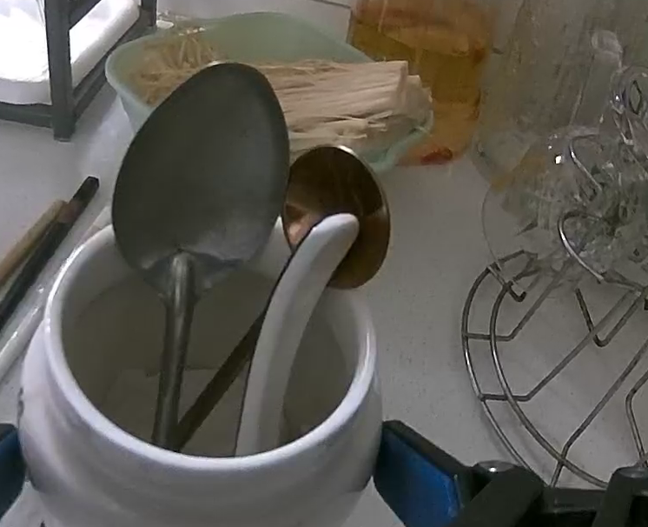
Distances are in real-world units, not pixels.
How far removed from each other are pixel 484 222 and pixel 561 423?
0.436 ft

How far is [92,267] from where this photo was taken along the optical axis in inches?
4.62

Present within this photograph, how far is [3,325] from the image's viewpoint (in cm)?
25.0

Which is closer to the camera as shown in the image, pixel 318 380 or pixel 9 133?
pixel 318 380

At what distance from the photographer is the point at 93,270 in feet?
0.385

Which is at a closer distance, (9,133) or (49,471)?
(49,471)

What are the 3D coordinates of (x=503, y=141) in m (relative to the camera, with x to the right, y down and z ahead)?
(0.116, -0.076, 0.393)

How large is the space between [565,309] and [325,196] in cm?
24.9

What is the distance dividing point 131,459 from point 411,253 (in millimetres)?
258

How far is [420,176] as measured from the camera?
0.386 meters

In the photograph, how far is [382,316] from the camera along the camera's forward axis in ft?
0.992

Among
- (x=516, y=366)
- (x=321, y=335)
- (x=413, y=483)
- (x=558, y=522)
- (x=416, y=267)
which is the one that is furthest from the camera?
(x=416, y=267)

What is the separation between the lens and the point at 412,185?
14.84 inches

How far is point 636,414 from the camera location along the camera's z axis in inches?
11.43

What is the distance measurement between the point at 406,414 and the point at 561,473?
0.077 m

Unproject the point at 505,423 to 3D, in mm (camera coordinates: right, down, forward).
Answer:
(83, 69, 274)

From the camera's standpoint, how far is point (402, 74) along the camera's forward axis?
0.271m
